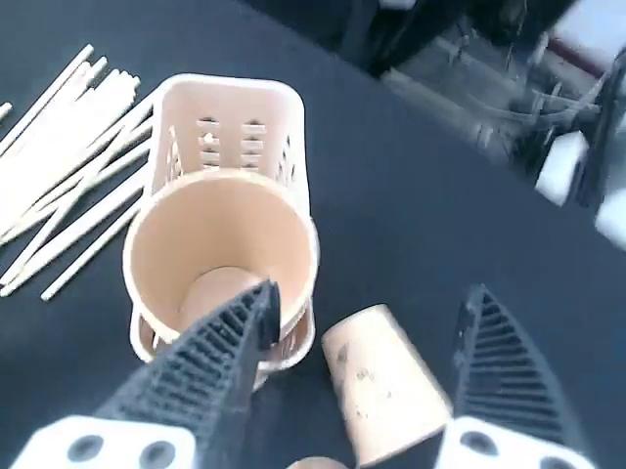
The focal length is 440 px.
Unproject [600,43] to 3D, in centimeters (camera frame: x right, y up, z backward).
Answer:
(103.3, 65.2, -156.5)

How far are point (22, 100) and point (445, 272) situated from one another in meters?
0.398

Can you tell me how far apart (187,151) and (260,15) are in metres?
0.267

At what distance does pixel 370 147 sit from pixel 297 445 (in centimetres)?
26.9

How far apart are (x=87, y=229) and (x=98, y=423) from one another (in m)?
0.307

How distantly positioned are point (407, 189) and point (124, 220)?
0.826ft

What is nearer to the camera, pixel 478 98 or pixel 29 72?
pixel 29 72

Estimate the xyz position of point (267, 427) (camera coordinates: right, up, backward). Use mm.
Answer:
(-29, -143, -319)

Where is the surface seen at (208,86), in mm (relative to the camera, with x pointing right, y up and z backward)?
(-53, 77, -241)

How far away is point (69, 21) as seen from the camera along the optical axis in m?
0.427

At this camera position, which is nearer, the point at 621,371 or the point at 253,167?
the point at 253,167

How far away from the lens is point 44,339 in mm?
316

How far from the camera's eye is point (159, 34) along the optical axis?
0.440 meters

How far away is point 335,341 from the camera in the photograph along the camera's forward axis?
0.307m

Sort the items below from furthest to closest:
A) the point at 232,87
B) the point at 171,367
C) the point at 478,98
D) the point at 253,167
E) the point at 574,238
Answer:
1. the point at 478,98
2. the point at 574,238
3. the point at 253,167
4. the point at 232,87
5. the point at 171,367

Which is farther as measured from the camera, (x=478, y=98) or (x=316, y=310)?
(x=478, y=98)

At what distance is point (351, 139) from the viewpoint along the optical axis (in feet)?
1.416

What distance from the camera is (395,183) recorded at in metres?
0.421

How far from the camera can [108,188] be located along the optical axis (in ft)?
1.209

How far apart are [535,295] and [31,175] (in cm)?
44.2

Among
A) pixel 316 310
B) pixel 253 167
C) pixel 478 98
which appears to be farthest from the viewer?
pixel 478 98

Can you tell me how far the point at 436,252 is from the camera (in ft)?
1.312

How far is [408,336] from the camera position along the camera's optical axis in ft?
1.196
